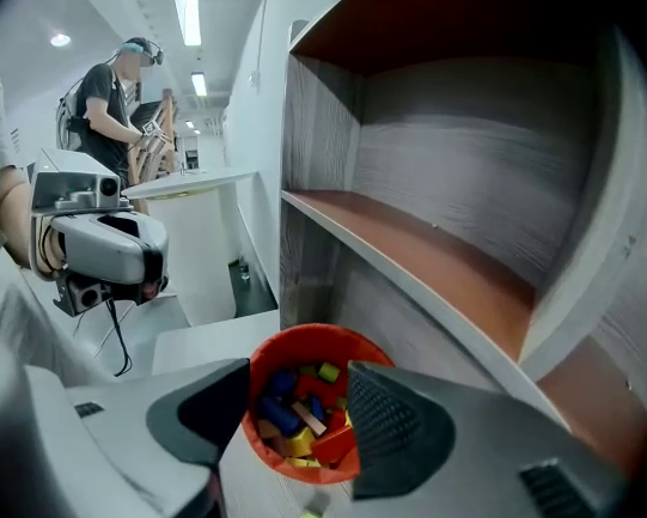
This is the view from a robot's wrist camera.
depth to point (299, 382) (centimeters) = 25
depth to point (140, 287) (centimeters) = 11
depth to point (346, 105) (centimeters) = 24
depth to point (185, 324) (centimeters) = 84
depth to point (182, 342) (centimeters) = 33
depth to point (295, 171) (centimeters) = 26
